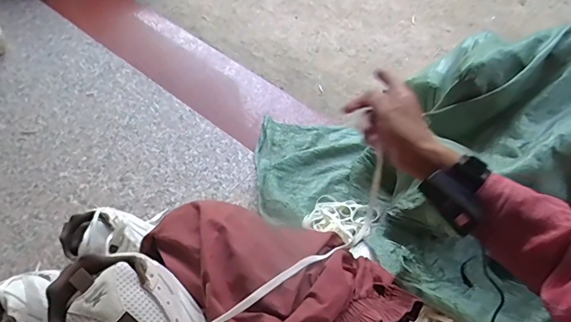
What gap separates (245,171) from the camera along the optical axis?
1023mm

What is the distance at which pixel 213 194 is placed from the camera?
38.95 inches

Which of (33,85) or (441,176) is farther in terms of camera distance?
(33,85)

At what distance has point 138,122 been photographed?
1.125 metres

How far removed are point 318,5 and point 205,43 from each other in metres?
0.541

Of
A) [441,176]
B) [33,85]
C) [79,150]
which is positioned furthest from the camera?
[33,85]

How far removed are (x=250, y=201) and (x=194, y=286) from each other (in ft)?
1.779

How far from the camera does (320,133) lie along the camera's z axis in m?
1.084

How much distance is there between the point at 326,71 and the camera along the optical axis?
1.336 meters

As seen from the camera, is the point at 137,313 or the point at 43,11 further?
the point at 43,11

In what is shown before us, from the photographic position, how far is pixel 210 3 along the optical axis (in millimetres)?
1574

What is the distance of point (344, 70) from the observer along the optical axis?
1354 millimetres

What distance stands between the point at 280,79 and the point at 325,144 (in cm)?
30.2

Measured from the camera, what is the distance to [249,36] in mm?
1412

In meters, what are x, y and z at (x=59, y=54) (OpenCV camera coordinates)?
(-0.721, -0.340, 1.293)

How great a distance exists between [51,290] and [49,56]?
1.131m

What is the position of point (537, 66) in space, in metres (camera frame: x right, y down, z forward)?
(0.481, -0.180, 0.774)

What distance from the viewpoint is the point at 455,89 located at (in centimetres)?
83.8

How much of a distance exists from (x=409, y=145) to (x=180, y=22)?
46.50 inches

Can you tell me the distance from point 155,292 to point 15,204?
2.557 feet

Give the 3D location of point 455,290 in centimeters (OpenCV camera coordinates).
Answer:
(33.2, 25.3, 79.3)

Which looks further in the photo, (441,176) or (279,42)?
(279,42)

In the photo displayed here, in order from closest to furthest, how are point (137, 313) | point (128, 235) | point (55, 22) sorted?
point (137, 313), point (128, 235), point (55, 22)
